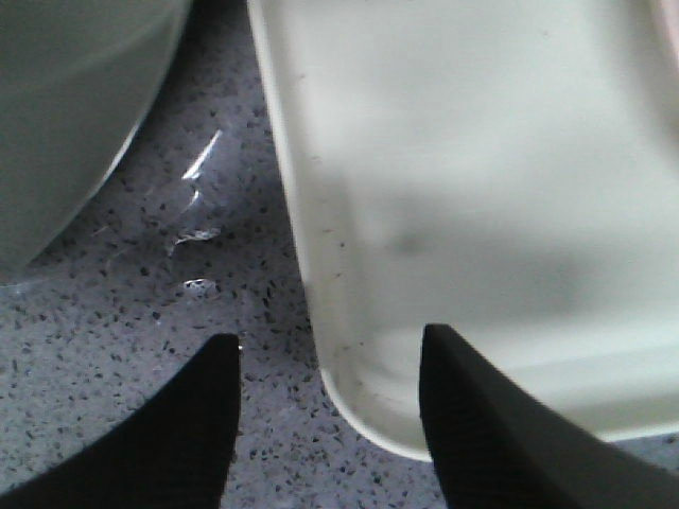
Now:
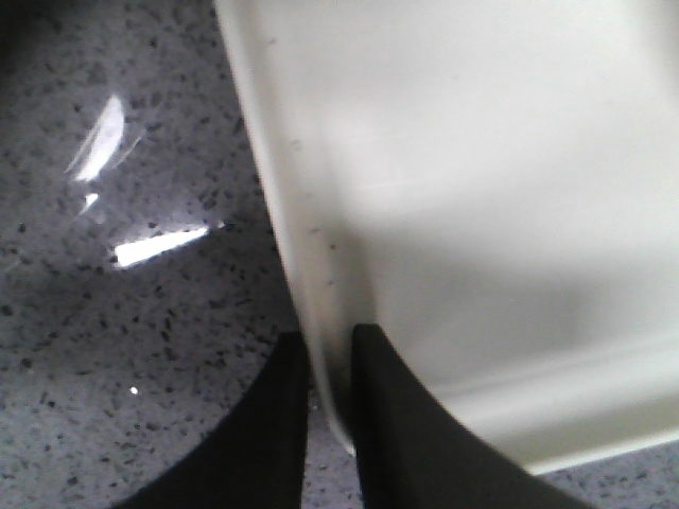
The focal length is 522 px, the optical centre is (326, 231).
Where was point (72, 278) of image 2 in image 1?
[199, 248]
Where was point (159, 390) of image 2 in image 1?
[258, 346]
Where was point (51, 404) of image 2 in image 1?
[172, 350]
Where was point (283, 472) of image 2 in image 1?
on the gripper
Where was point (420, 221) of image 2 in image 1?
[486, 219]
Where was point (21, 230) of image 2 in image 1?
[163, 207]
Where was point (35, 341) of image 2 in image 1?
[165, 297]
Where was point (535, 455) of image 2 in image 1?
hidden
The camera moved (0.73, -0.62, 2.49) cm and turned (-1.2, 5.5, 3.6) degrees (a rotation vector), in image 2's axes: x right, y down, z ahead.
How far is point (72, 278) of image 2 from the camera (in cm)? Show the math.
In image 1: (199, 248)
Lens distortion: small
Without the rotation = (199, 248) rotated by (1.2, -5.5, -3.6) degrees = (146, 247)
Shift in x = 146 − 72 = 74 px
Pixels from centre = 146 − 326 = -180 px
Depth = (focal length × move right − pixels from centre × move ahead) ÷ shift = (522 × 0.73 − (-180) × 2.49) ÷ 74 = (381.06 − (-448.2)) ÷ 74 = 829.26 ÷ 74 = 11.2 cm
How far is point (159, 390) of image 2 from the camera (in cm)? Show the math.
In image 1: (258, 346)
Lens distortion: small
Without the rotation = (258, 346) rotated by (1.2, -5.5, -3.6) degrees = (214, 342)
Shift in x = 214 − 159 = 55 px
Pixels from centre = 214 − 326 = -112 px
Depth = (focal length × move right − pixels from centre × move ahead) ÷ shift = (522 × 0.73 − (-112) × 2.49) ÷ 55 = (381.06 − (-278.88)) ÷ 55 = 659.94 ÷ 55 = 12.0 cm
